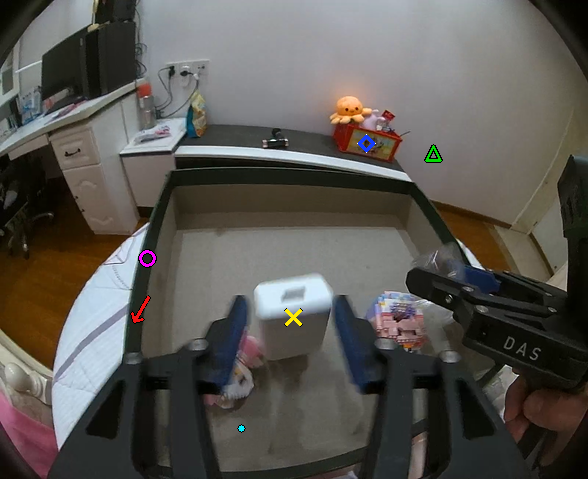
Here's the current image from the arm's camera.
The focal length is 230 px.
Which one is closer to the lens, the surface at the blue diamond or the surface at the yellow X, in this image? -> The surface at the yellow X
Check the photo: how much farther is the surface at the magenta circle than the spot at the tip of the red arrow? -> 3.2 centimetres
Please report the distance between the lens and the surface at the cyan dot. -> 11.1 centimetres
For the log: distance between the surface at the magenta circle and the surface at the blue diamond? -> 116.2 centimetres
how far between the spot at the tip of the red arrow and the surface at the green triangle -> 176.5 centimetres
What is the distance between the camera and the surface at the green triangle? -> 128.5 centimetres
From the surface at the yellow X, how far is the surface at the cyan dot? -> 9.2 centimetres
